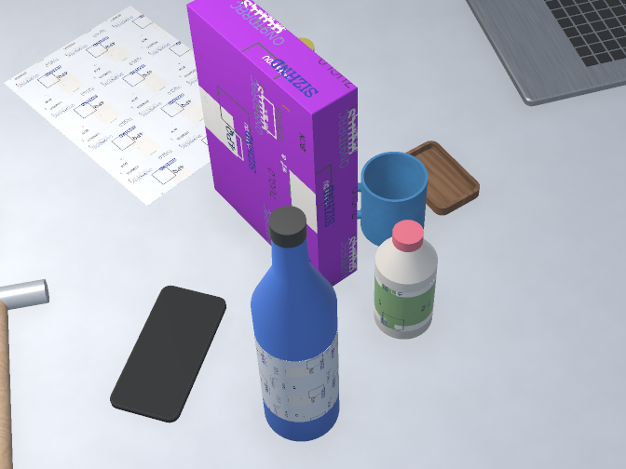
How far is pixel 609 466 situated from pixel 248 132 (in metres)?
0.482

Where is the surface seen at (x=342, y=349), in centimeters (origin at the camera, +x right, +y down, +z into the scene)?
(3.1, 12.0, 115.0)

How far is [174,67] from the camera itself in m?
1.424

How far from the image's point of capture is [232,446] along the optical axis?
108.4 centimetres

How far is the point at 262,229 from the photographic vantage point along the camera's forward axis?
1232 mm

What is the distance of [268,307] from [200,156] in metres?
0.433

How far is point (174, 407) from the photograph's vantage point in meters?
1.104

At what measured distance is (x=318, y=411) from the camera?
3.434ft

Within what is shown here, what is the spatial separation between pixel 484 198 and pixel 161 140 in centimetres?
39.7

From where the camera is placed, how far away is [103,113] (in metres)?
1.375

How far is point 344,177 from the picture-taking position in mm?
1075

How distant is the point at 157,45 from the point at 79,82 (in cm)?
11.7

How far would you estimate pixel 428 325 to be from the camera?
1.160 metres

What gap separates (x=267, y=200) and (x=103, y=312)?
0.216m

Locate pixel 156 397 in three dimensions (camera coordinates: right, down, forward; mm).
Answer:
(-159, 166, 1111)

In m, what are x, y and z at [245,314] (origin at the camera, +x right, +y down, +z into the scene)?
(-0.073, 0.086, 1.181)

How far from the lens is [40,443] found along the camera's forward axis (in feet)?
3.583

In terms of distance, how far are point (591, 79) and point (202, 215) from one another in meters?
0.513
